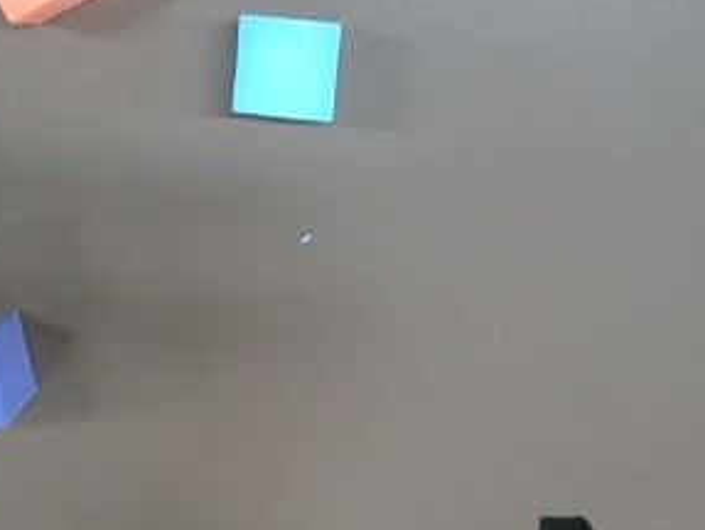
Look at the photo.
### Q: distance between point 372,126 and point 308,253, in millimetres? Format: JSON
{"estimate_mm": 96}

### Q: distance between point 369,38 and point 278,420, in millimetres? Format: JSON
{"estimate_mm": 270}

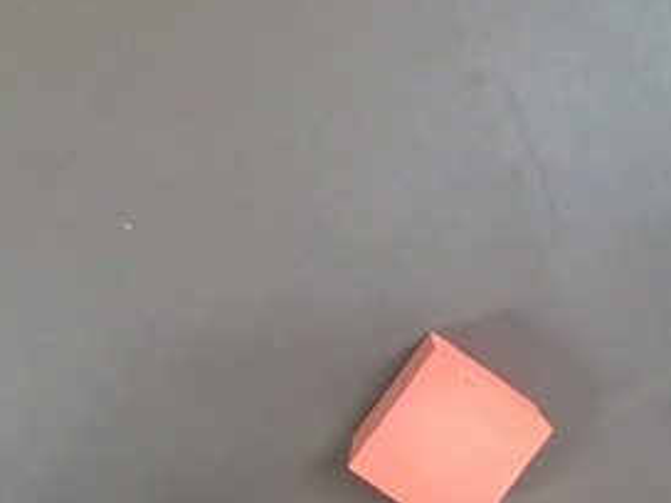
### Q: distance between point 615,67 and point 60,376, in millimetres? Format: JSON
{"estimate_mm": 291}

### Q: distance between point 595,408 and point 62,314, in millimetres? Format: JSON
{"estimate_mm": 251}

